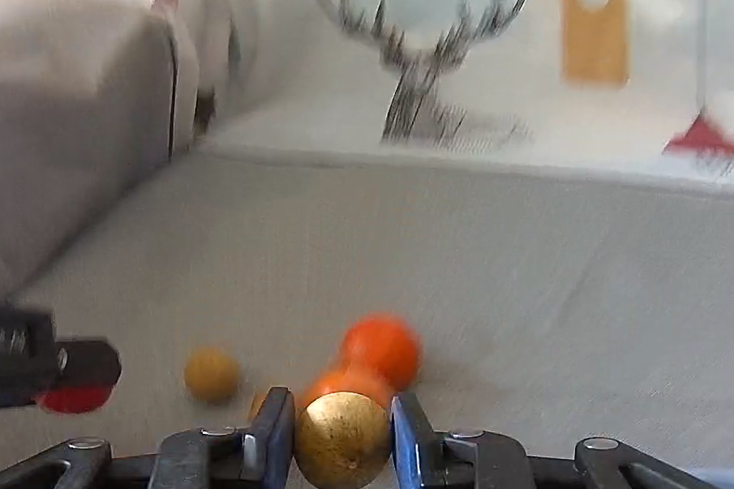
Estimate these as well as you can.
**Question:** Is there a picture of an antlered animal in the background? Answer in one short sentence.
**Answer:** Yes, an antlered animal is pictured in the background.

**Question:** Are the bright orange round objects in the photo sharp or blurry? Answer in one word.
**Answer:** Blurry

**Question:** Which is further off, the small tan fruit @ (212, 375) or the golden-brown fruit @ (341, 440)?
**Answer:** the small tan fruit

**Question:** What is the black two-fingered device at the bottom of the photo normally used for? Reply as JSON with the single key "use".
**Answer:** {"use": "gripping and picking up objects"}

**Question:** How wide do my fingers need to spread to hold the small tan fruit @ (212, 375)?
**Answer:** 2.8cm

